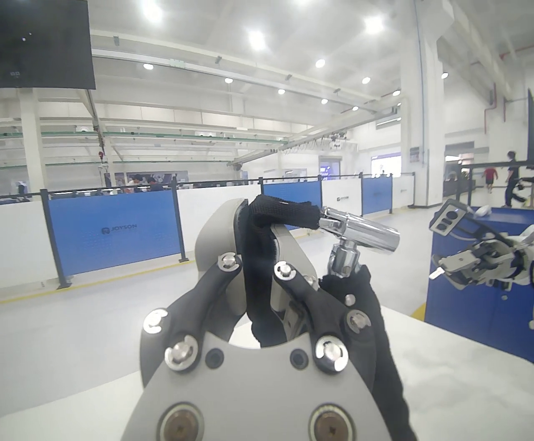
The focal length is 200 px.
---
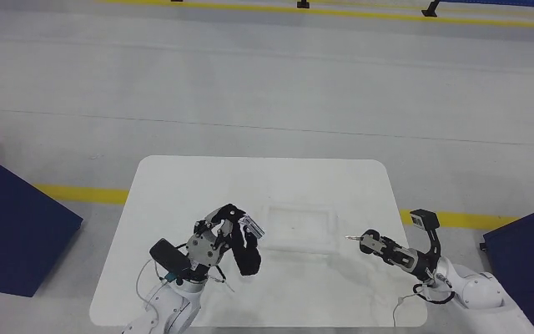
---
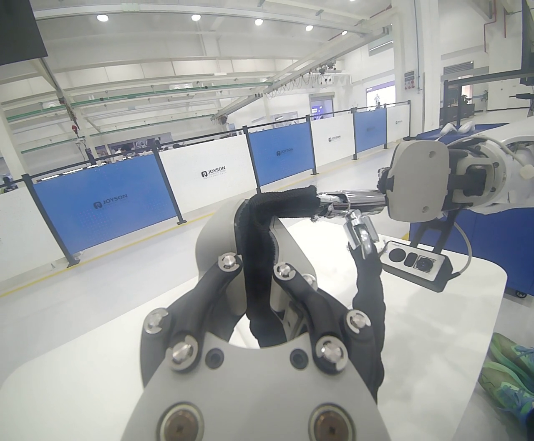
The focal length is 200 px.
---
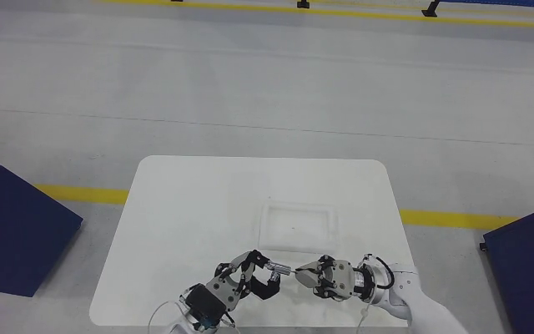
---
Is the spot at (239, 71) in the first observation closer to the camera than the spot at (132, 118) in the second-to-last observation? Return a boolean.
true
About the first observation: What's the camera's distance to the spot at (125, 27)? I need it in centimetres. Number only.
276
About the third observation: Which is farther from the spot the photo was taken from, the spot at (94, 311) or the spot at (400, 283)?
spot at (94, 311)
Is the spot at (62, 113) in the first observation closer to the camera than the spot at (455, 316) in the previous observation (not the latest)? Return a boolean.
false
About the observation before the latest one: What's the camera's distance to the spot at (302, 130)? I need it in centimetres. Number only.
377
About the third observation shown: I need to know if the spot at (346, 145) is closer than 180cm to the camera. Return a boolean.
false
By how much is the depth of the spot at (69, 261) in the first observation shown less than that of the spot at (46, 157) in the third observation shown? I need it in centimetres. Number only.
238
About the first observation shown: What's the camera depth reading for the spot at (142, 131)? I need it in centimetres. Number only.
539
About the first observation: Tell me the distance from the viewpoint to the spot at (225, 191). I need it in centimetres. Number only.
326
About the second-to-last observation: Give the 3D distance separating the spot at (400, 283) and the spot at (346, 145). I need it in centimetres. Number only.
468
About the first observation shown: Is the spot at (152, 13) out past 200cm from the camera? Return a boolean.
true
